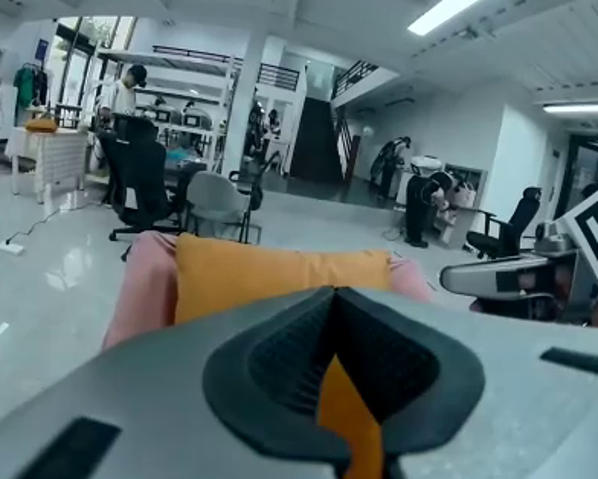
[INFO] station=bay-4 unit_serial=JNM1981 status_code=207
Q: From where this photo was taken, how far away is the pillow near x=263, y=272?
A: About 0.38 meters.
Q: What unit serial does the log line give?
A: The unit serial in the log line is JNM1981.
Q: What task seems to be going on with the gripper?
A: Possibly handling an orange cushion
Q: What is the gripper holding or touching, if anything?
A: It doesn't clearly hold anything, though something orange can be seen between its jaws.
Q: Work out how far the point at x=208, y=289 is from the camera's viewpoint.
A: About 0.36 meters.
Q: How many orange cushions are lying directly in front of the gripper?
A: One
